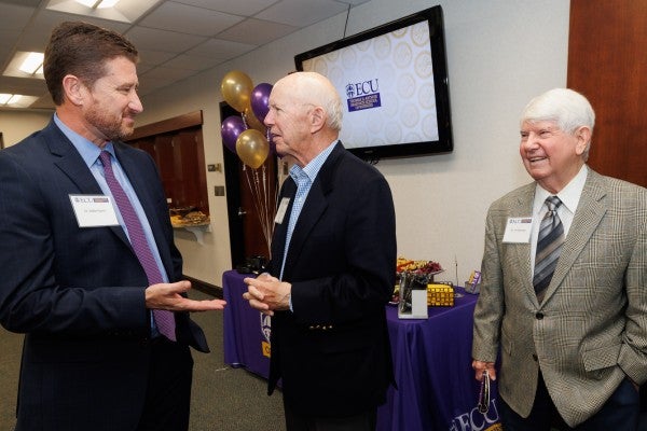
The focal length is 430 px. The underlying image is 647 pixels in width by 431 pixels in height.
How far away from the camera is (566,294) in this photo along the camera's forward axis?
1288mm

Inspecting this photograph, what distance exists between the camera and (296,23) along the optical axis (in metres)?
3.52

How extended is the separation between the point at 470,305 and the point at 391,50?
63.8 inches

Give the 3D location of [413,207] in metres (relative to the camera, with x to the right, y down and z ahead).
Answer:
(0.63, -0.06, 3.02)

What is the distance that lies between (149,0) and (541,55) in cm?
253

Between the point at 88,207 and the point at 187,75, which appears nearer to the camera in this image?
the point at 88,207

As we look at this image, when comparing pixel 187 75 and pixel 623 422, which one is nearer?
pixel 623 422

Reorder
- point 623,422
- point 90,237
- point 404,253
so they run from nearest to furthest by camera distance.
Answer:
point 90,237
point 623,422
point 404,253

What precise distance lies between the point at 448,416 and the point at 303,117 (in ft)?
5.20

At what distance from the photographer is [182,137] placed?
5.77 metres

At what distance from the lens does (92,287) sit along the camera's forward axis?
1.07m

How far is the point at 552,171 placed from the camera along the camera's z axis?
137cm

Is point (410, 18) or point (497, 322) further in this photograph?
point (410, 18)

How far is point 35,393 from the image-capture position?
1.05 m

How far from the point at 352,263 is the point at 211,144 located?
168 inches

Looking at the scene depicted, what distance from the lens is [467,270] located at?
2.74 meters

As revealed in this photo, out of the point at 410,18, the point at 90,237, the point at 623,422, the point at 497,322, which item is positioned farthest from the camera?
the point at 410,18

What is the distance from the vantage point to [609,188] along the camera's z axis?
132 cm

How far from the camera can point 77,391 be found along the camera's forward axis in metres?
1.08

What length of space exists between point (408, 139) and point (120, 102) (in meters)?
1.97

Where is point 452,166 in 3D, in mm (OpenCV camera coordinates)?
(814, -310, 2738)

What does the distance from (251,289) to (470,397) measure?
1499 mm

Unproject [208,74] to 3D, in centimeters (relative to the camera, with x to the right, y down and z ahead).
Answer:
(-131, -161, 495)
